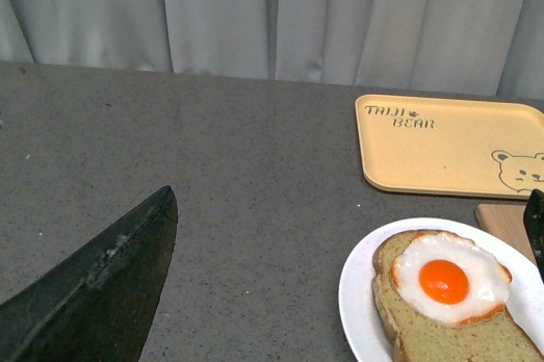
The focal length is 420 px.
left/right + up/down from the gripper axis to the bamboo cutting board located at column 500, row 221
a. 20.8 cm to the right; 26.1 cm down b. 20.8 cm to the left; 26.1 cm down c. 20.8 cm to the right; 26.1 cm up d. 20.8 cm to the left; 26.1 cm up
a

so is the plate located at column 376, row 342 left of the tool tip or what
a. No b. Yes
a

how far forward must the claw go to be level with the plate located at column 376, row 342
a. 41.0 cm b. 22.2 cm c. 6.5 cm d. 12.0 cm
d

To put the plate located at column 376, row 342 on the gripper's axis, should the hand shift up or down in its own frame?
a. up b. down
b

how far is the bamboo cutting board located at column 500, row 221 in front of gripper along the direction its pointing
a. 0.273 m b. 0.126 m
a

